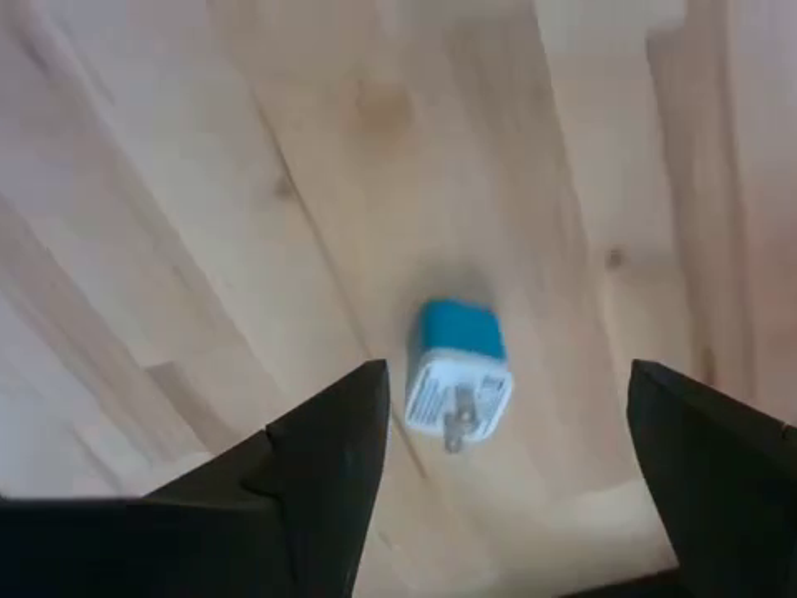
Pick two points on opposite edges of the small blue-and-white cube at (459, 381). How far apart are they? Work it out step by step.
Actual span ≈ 5.5 cm
Edges: (453, 451), (467, 302)
Apparent span = √((467 - 453)² + (451 - 302)²) = 150 px
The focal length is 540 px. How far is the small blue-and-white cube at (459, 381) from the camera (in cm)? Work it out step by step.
Distance from the camera = focal length × actual span / apparent span = 540 × 5.5 / 150 = 19.8 cm
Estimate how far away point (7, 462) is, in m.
0.24
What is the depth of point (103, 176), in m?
0.17
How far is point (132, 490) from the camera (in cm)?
25.6
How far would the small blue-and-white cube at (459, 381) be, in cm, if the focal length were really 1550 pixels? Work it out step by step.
Distance from the camera = focal length × actual span / apparent span = 1550 × 5.5 / 150 = 56.8 cm
